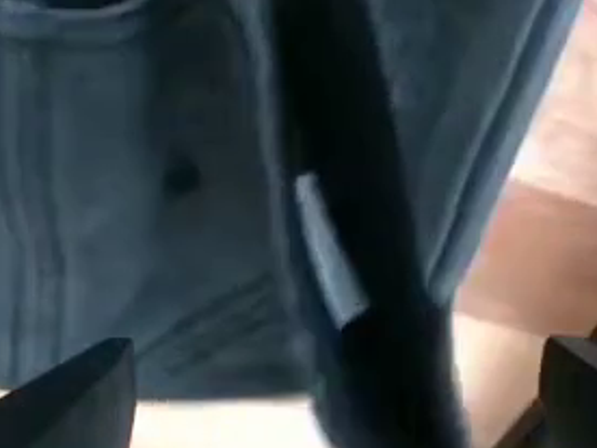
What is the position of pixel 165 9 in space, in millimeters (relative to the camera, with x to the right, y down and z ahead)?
(-25, -40, 130)

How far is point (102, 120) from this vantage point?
0.139 metres

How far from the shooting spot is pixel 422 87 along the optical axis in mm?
108

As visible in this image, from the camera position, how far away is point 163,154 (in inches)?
5.78

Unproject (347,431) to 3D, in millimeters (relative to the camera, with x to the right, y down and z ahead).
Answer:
(8, 35, 119)

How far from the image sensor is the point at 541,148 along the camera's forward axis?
0.559 ft

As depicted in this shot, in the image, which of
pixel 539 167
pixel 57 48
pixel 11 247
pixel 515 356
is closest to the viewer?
pixel 57 48

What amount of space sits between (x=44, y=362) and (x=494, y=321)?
124 mm

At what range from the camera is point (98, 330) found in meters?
0.171

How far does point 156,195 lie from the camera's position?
0.499 ft

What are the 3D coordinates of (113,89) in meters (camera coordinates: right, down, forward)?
(-0.036, -0.026, 0.136)

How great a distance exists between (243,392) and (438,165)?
10.4 cm

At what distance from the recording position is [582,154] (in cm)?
17.2

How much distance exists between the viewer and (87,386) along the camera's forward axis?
0.083 meters

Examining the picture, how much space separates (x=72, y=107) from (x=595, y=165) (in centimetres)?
12.4

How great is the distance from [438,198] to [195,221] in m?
0.067

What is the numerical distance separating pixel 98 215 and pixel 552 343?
3.78 inches

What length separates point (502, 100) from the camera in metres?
0.103

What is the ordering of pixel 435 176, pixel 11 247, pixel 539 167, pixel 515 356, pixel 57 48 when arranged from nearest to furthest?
pixel 435 176, pixel 57 48, pixel 11 247, pixel 539 167, pixel 515 356

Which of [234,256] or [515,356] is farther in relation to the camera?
[515,356]

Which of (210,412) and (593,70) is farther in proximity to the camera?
(210,412)

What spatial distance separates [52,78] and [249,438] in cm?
14.9

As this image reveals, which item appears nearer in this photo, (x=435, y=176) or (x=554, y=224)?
(x=435, y=176)
